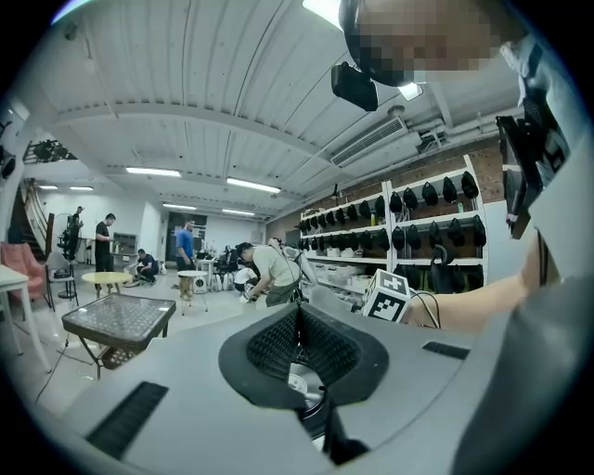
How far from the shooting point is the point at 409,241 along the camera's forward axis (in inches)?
51.37

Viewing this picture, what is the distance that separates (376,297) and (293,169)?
3303mm

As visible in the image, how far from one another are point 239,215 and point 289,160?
10.239ft

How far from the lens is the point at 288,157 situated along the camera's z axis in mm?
2638

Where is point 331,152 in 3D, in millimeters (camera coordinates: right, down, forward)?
(666, -1598, 2404)

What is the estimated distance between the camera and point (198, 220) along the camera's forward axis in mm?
4406

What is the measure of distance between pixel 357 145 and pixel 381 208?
1093mm

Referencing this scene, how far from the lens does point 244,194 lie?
4.281 m

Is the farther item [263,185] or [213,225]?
[213,225]

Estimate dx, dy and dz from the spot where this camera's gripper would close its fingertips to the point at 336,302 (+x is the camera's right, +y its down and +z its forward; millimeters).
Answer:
(369, 585, 1124)

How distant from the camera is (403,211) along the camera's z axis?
6.290ft

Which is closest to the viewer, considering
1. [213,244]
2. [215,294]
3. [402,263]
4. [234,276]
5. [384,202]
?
[402,263]

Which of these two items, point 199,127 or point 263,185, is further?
point 263,185

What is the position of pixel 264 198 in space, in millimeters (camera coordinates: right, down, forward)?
(-1088, -1270, 4632)

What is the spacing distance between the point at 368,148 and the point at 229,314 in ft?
11.681

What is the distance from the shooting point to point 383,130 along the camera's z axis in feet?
4.803

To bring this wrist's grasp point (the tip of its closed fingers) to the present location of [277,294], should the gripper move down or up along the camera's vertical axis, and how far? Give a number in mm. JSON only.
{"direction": "down", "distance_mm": 616}

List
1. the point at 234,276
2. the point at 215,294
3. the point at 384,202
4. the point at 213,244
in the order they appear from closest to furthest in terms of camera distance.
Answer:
the point at 384,202, the point at 215,294, the point at 234,276, the point at 213,244

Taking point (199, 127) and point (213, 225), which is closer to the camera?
point (199, 127)

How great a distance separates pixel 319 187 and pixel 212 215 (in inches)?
150.58

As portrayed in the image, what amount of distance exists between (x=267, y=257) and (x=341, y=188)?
2.538m

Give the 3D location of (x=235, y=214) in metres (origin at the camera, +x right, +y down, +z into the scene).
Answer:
(-2.286, -0.794, 4.926)

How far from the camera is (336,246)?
2.307m

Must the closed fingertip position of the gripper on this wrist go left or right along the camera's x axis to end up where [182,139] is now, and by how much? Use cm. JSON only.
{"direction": "left", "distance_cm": 206.8}

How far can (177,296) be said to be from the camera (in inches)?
94.50

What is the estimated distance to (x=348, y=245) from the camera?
2.067 m

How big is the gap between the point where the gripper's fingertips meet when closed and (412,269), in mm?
1746
